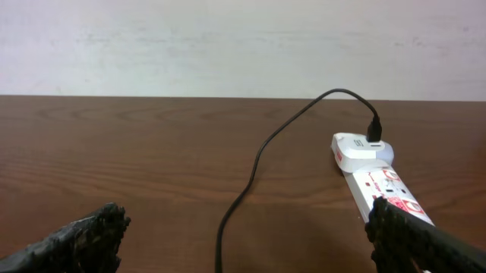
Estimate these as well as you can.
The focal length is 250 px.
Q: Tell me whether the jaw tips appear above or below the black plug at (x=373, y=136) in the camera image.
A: Below.
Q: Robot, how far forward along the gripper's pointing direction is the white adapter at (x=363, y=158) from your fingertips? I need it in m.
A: 0.208 m.
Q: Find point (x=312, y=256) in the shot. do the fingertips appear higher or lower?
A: Higher.
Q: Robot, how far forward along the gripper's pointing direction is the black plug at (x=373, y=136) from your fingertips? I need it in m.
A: 0.227 m.
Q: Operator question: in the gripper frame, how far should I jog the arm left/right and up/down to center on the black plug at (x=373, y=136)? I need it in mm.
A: Right 176 mm and down 66 mm.
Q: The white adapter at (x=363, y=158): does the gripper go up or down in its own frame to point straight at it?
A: Down.
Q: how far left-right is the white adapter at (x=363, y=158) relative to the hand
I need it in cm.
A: Right 15.8 cm.
